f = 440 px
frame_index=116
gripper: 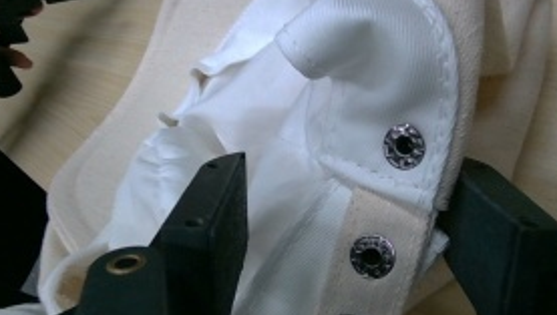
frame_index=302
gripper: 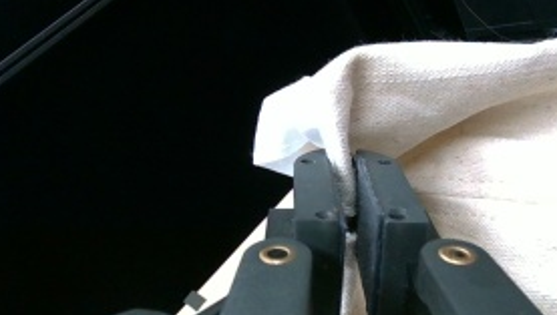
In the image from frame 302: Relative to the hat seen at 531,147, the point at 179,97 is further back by 111.4 centimeters.
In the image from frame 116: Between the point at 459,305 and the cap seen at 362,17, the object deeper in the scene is the point at 459,305.
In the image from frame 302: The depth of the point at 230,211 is 138.2 centimeters.
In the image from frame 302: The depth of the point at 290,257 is 7.1 centimeters.
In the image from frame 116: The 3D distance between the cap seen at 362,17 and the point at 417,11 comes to 1.6 centimeters.
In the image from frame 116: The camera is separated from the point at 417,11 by 9.0 centimeters.
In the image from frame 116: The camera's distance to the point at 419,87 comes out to 7.9 centimeters.
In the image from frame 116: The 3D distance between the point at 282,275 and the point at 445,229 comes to 3.6 centimeters.
